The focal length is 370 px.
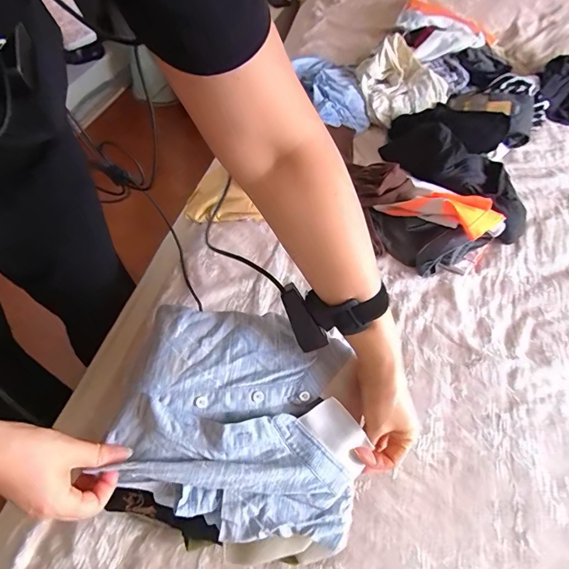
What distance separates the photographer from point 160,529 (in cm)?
43.0

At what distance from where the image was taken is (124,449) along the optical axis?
34.9 centimetres

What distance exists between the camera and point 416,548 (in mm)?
436

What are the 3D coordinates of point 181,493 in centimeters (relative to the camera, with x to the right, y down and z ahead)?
(-9.7, 19.6, 34.9)

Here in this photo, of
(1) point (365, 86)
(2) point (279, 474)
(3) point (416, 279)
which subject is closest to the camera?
(2) point (279, 474)

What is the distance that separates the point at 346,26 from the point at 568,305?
3.271 feet

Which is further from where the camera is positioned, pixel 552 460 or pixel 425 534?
pixel 552 460

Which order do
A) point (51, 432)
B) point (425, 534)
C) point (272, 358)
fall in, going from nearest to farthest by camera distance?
point (51, 432)
point (272, 358)
point (425, 534)

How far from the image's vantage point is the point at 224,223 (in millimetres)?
665

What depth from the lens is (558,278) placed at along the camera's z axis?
2.154ft

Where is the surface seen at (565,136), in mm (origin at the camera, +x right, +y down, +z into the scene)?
(687, -362, 916)

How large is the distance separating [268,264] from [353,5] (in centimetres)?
101.2

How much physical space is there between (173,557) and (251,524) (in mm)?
135

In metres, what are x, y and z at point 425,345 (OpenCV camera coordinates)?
(0.215, 0.093, 0.570)

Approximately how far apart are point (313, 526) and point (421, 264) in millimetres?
436

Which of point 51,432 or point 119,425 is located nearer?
point 51,432

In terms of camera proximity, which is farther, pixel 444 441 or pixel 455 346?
pixel 455 346

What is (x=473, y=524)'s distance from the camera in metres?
0.452

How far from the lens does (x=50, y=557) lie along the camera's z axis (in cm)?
40.9

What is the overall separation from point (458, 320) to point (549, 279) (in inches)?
8.26

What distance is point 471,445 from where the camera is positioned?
0.499m

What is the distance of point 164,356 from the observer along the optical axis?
14.77 inches

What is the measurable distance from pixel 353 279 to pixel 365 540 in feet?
1.056
